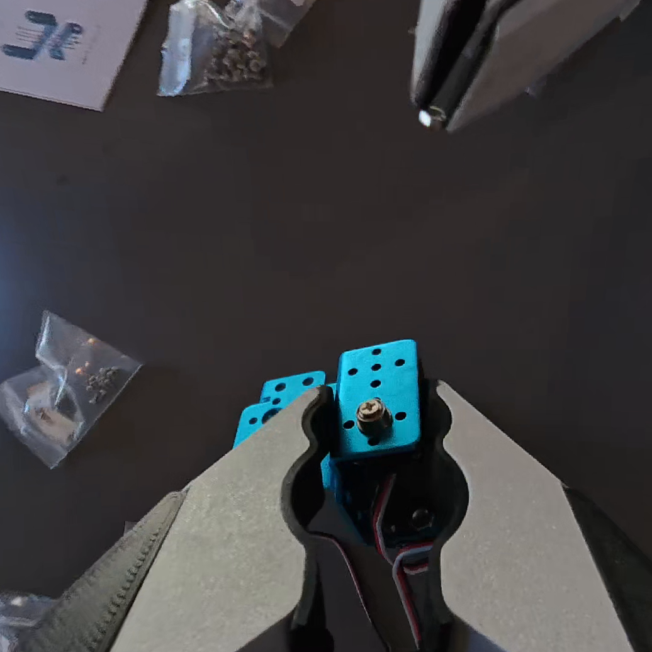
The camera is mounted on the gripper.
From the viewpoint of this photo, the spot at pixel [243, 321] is 21.9 cm away.
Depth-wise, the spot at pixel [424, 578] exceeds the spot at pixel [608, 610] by 9.4 cm.
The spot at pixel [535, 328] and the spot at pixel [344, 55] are 15.1 cm apart.
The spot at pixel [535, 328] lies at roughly 17.5 cm from the camera.
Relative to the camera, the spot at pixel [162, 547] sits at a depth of 8.0 cm.
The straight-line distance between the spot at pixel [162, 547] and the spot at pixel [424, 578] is 10.8 cm.
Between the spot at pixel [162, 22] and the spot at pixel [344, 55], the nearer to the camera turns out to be the spot at pixel [344, 55].
